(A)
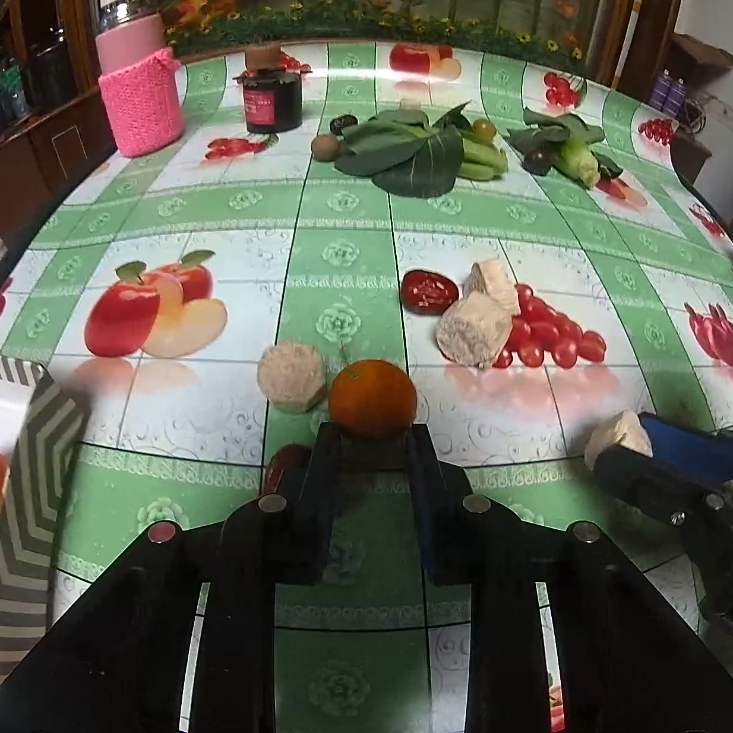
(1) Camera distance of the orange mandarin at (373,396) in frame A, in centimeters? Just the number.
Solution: 11.7
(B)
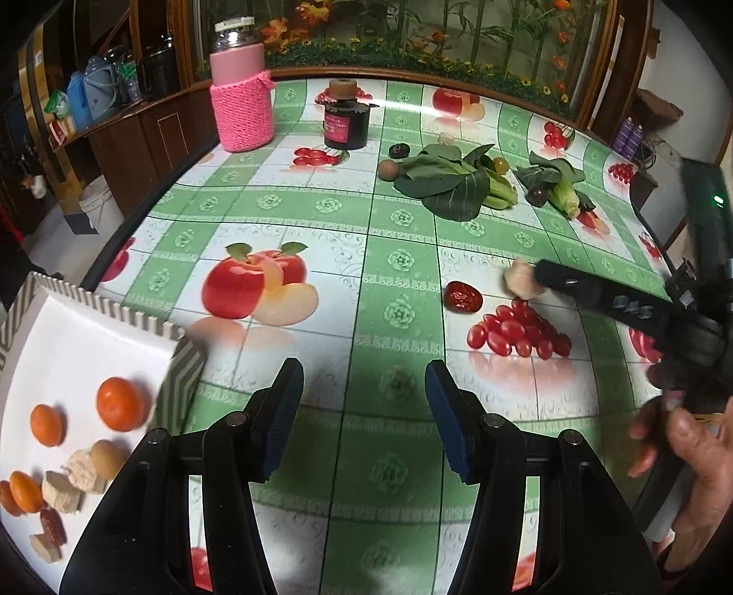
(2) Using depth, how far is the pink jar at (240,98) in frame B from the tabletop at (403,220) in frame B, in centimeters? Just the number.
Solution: 24.6
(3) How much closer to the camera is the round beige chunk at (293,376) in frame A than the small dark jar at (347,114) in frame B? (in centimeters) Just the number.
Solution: 15.0
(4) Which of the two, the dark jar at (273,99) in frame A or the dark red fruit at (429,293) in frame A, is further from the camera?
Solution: dark jar
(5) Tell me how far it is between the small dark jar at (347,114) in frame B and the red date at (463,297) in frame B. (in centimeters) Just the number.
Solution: 25.4
